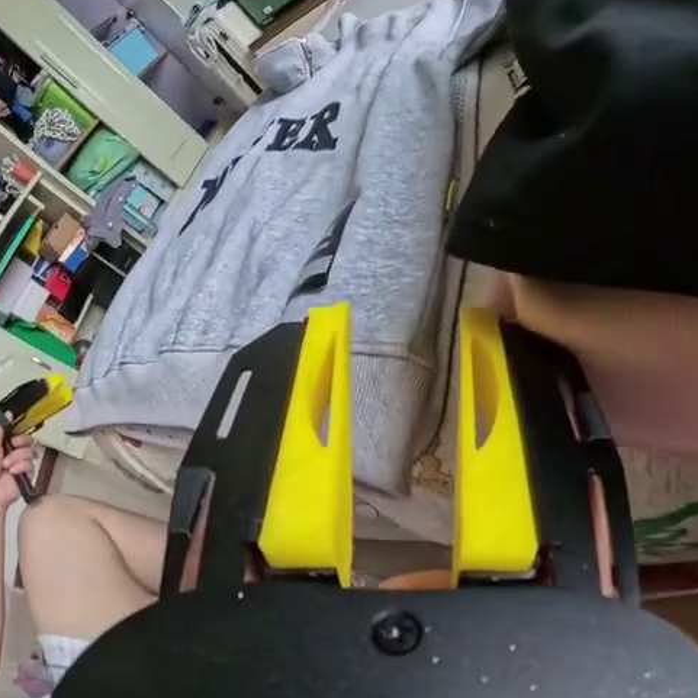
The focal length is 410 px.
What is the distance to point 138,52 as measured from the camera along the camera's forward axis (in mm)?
2651

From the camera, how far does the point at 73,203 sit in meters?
2.398

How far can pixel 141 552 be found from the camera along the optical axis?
28.00 inches

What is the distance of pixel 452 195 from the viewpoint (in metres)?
0.341

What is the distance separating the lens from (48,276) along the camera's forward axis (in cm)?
256.7

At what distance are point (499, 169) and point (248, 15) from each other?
10.042 feet

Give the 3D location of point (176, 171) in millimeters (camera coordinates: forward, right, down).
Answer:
(2960, -1420, -1376)

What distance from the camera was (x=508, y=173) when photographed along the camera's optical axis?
140 millimetres

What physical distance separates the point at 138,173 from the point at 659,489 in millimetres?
3496

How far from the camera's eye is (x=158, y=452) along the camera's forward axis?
0.563 metres

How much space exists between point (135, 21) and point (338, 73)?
3.491 m

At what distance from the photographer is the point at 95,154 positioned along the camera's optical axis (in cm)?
250.9

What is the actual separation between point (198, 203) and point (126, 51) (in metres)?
3.189

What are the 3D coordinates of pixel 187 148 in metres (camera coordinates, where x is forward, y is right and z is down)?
(3.026, -1.378, -1.614)

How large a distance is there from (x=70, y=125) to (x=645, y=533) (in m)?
3.460

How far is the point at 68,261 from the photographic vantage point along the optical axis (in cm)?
244.1

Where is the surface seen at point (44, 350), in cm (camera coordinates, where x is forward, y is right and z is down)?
(233.2, -202.9, 4.8)
